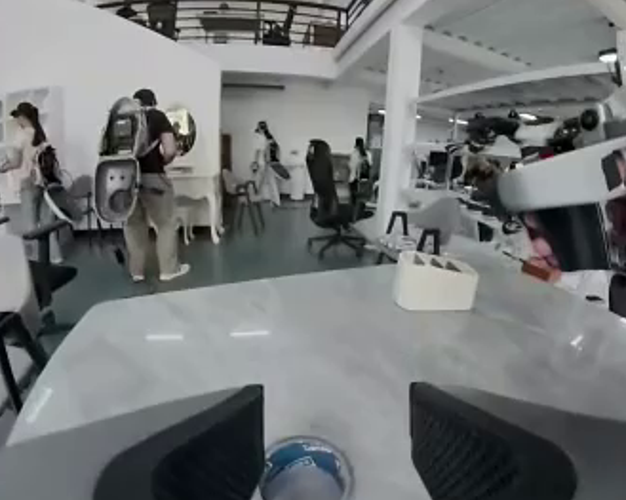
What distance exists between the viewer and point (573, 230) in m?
0.143

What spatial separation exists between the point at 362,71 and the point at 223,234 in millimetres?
3622

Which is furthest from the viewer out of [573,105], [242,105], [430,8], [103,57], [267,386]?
[242,105]

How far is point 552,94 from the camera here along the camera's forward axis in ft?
4.219

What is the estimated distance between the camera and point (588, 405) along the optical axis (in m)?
0.296

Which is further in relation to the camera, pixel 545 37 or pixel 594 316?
pixel 545 37

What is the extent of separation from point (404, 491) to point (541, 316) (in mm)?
549

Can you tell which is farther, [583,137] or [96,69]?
[96,69]

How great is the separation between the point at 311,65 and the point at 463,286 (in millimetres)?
5075

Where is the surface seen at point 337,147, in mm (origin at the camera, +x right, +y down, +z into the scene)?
(493, -2136, 5713)

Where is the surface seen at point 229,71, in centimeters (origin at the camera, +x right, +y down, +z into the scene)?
(-142.4, -293.3, 421.8)

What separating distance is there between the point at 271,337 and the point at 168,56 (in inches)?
150.12

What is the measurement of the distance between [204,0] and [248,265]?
15.784 feet

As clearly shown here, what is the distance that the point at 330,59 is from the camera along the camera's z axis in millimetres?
4474

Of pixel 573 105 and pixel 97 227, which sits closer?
pixel 573 105

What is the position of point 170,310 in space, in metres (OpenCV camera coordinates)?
(-0.300, 0.128, 0.571)

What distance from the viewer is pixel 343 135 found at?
563.0cm

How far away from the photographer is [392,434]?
0.312 meters

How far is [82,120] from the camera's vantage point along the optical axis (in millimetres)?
2854

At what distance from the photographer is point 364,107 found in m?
5.525

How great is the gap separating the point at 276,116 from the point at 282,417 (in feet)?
18.819

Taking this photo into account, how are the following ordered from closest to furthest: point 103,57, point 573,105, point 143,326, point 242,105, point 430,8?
point 143,326 → point 573,105 → point 430,8 → point 103,57 → point 242,105

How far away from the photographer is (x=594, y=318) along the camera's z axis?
515 millimetres
